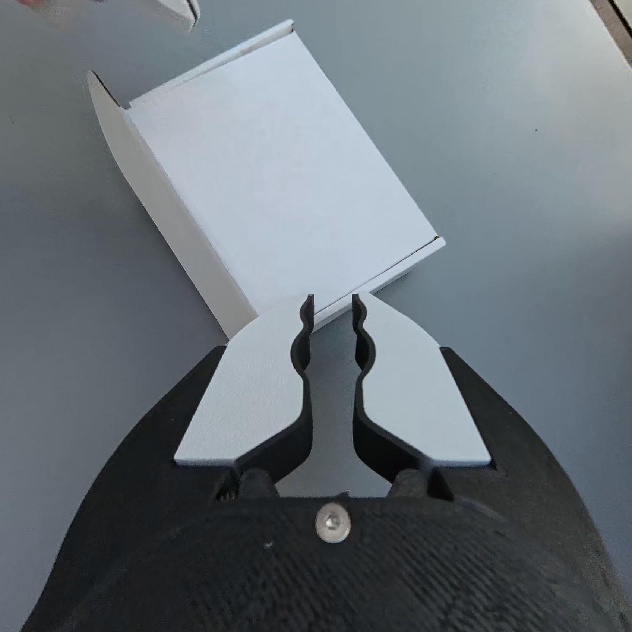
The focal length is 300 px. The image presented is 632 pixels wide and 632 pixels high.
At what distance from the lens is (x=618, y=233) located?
8.40 inches

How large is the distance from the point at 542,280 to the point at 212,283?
0.23 metres

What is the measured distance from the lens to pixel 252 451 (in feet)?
0.22

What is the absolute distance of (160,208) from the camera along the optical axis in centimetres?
18.0

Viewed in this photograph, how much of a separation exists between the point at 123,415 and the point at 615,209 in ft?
1.25

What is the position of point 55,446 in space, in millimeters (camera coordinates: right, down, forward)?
(-161, 81, 199)

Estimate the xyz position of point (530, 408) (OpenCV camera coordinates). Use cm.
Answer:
(14.8, 6.3, 19.9)

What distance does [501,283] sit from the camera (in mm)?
210

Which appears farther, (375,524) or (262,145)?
(262,145)

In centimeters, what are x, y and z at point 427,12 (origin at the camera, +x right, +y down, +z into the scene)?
(9.1, -24.4, 23.3)

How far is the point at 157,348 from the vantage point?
206mm

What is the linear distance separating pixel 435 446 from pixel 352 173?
0.478 ft

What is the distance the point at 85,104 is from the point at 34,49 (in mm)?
58

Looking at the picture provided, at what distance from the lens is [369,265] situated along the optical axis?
158 millimetres

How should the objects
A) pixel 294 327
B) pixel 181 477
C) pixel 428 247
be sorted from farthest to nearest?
pixel 428 247 → pixel 294 327 → pixel 181 477

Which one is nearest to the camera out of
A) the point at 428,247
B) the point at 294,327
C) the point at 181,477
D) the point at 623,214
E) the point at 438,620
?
the point at 438,620

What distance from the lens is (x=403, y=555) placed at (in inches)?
1.81

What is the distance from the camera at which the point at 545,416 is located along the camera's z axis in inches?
7.81

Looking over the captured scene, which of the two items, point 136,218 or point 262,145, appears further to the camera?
point 136,218

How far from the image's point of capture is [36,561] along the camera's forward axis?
0.19 m

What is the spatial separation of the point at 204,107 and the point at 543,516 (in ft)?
0.70

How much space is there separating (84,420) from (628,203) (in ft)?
1.37
